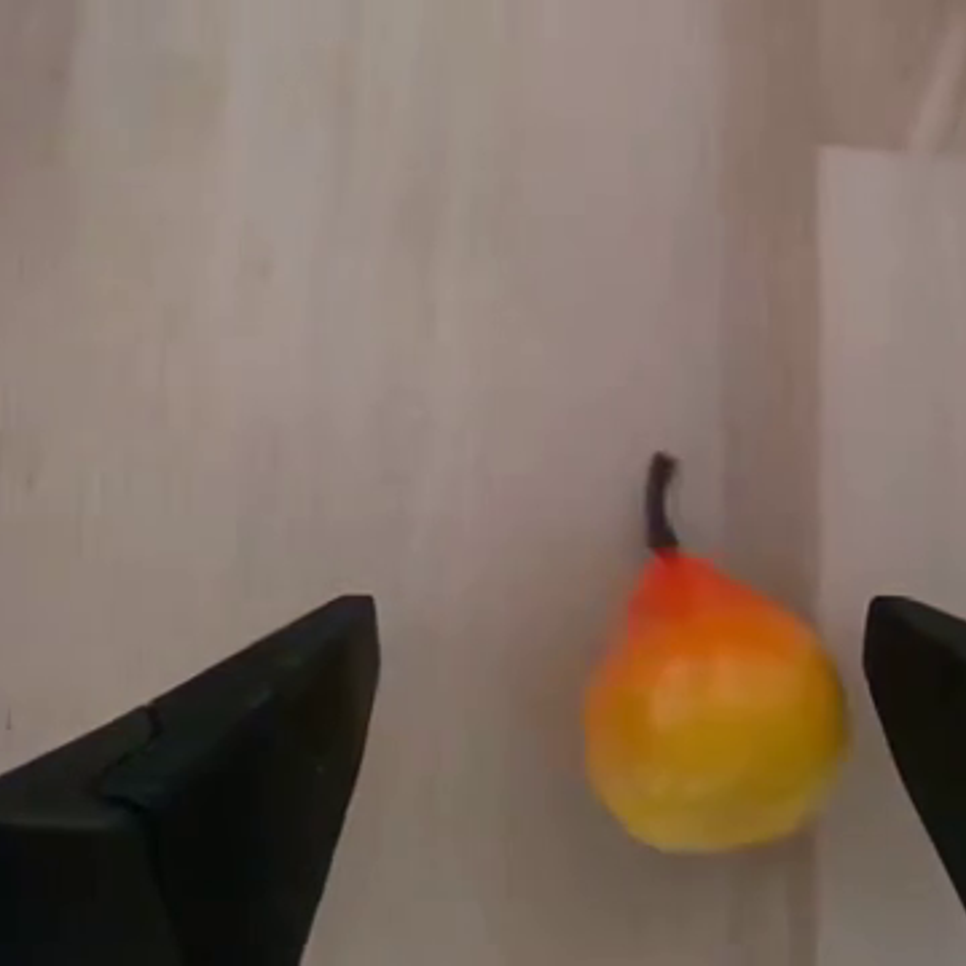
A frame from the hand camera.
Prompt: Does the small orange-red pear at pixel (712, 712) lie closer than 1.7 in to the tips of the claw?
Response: Yes

